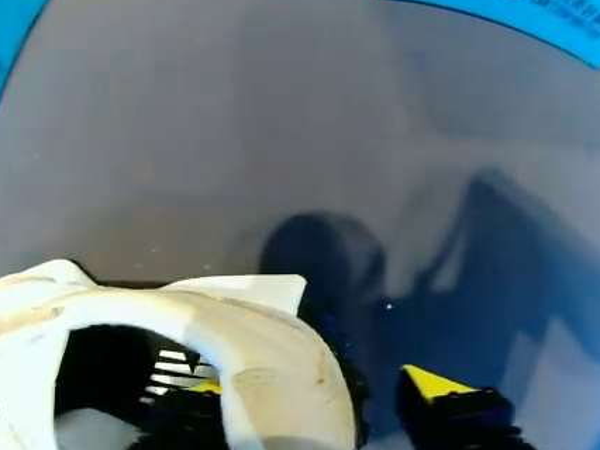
From the camera, the spot at pixel (x=472, y=203) is more distant than the spot at pixel (x=238, y=291) by 0.9 inches.
As the crow flies, the spot at pixel (x=296, y=277) to the spot at pixel (x=472, y=203) is 4.8 inches.
The z-distance from the camera to the spot at pixel (x=109, y=100) is 6.8 inches.
The distance from the spot at pixel (x=255, y=90) to the spot at pixel (x=109, y=100) is 4.4 inches.
The segment joining the spot at pixel (x=268, y=10) and the spot at pixel (x=238, y=291) has a length of 8.2 inches.
The camera is separated from the spot at pixel (x=255, y=90) by 6.9 inches.
